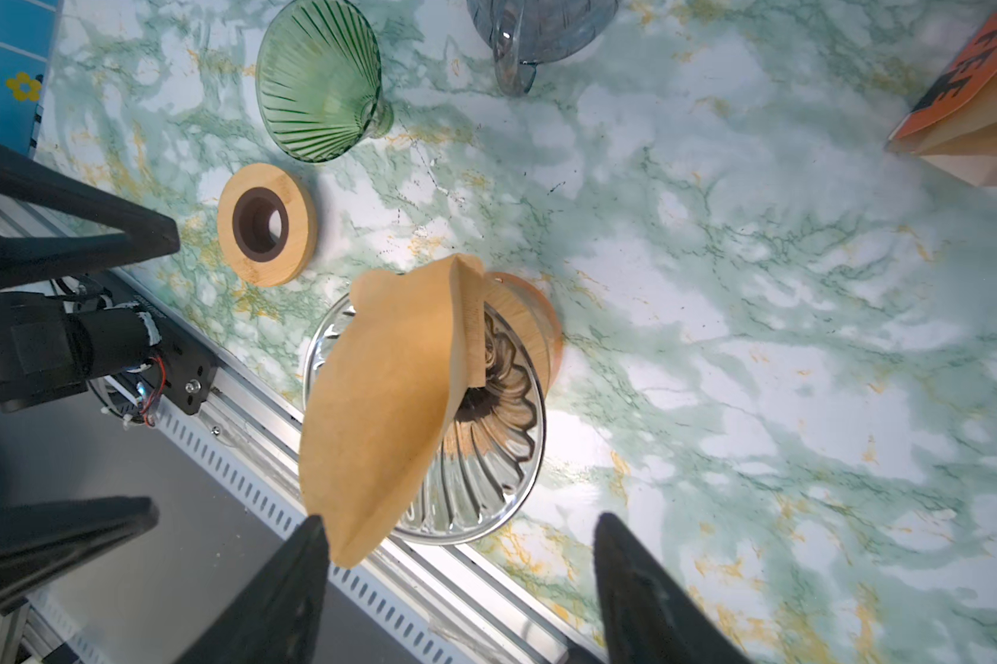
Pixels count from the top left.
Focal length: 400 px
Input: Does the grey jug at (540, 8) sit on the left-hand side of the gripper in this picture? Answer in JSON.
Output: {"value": false}
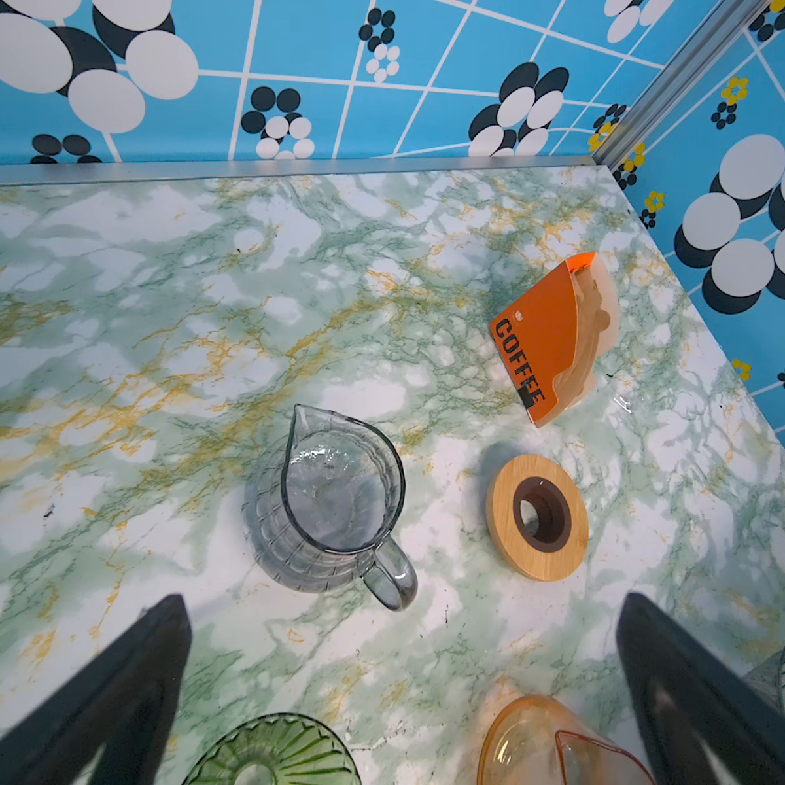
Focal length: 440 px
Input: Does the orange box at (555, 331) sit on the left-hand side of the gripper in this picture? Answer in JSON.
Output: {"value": false}
